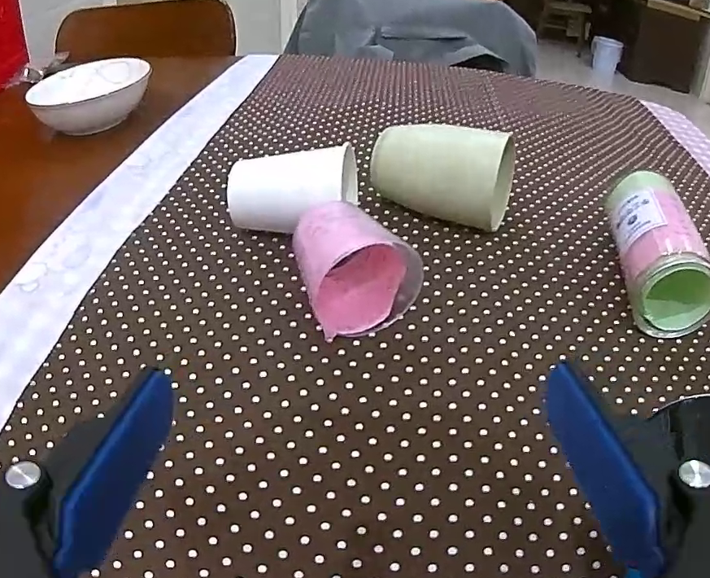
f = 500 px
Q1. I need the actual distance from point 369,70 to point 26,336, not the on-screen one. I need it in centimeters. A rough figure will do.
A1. Just about 60 cm.

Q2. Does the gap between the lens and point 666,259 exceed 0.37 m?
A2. Nope.

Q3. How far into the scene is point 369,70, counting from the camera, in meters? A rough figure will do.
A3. Its depth is about 0.70 m.

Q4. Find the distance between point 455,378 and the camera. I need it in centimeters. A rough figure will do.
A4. 28 cm.

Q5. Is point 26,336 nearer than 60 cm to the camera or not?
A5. Yep.

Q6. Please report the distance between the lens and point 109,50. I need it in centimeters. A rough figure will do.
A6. Approximately 88 cm.

